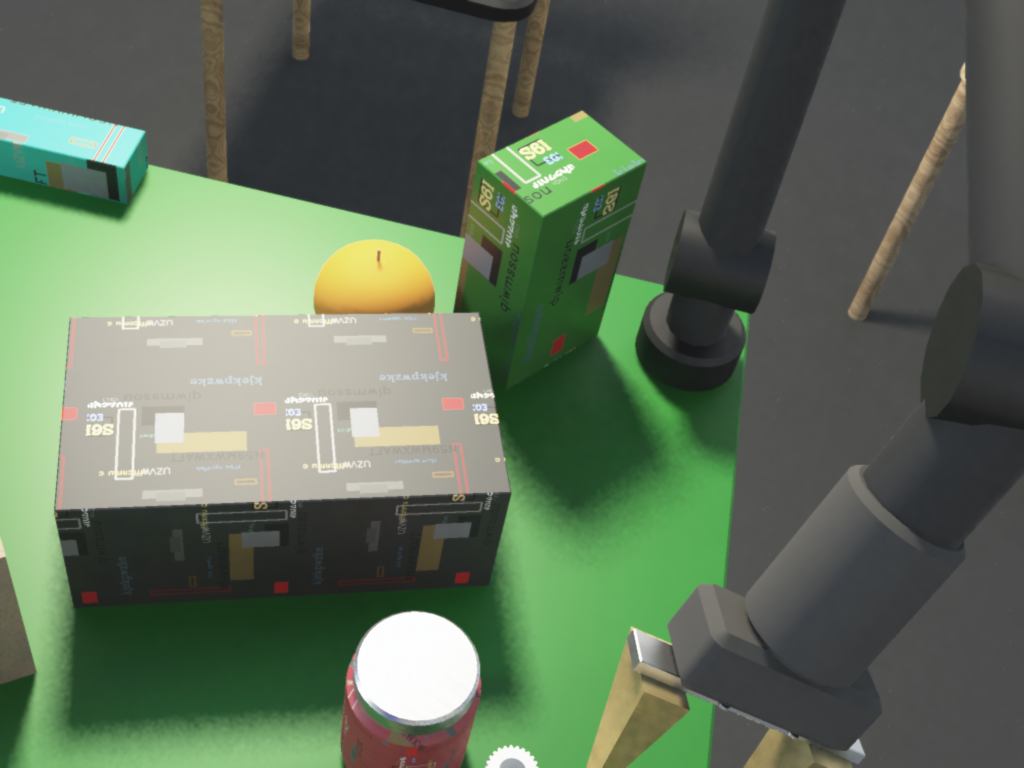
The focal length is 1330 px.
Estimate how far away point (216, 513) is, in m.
0.71
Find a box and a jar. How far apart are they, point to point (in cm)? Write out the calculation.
Box: pixel (277, 457), depth ≈ 73.4 cm
Jar: pixel (410, 694), depth ≈ 66.1 cm
Gap in the image plane ≈ 13.9 cm
Depth gap = 73.4 − 66.1 = 7.3 cm
Distance = √(gap in the image plane² + depth gap²) = √(13.9² + 7.3²) = 15.7 cm
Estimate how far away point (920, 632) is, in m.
1.66
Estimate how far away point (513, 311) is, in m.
0.87
